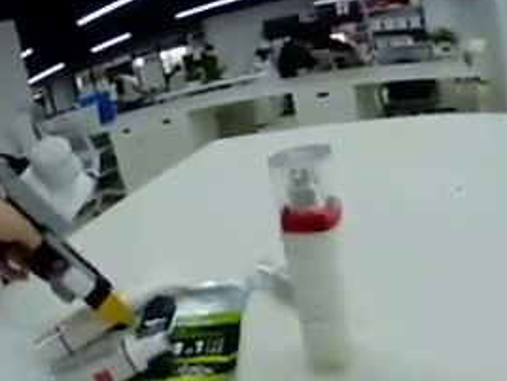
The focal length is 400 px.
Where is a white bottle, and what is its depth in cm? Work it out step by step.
Location: (313, 215)
Endpoints: (287, 263), (339, 256)
Size in pixels = sqrt((339 - 287)**2 + (263 - 256)**2) = 52 px
Actual size ~ 3.5 cm
Depth = focal length * actual size / size in pixels = 400 * 3.5 / 52 = 26.9 cm
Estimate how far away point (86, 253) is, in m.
0.631
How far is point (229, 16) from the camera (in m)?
5.265
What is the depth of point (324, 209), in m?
0.250
